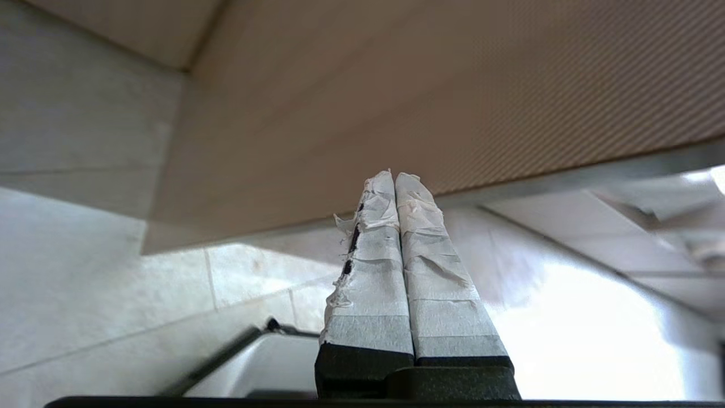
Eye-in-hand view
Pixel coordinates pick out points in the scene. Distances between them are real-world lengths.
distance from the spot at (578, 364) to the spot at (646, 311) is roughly 852 millimetres
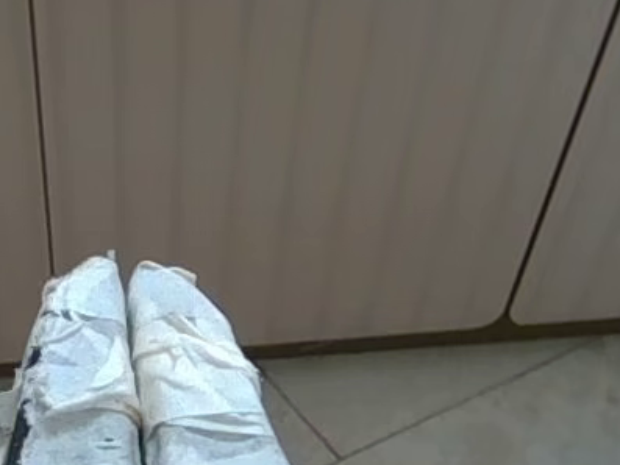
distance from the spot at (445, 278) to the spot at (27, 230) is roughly 381 millimetres
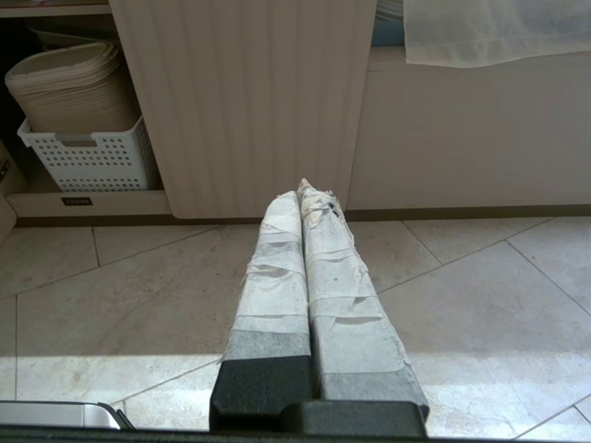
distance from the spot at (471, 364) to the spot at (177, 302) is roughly 589 millimetres
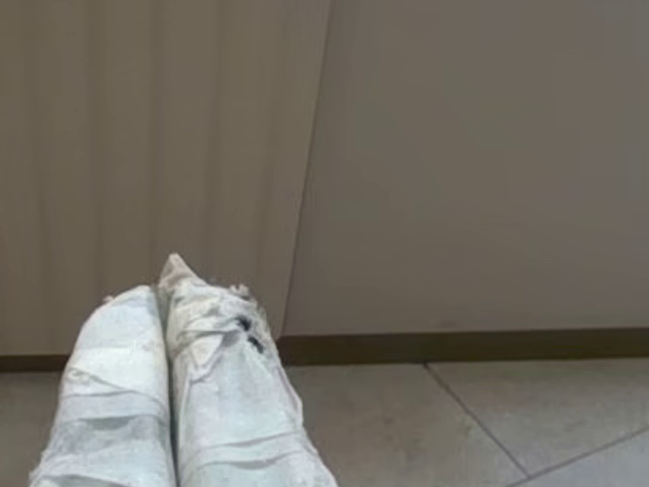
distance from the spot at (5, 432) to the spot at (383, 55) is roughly 459 millimetres
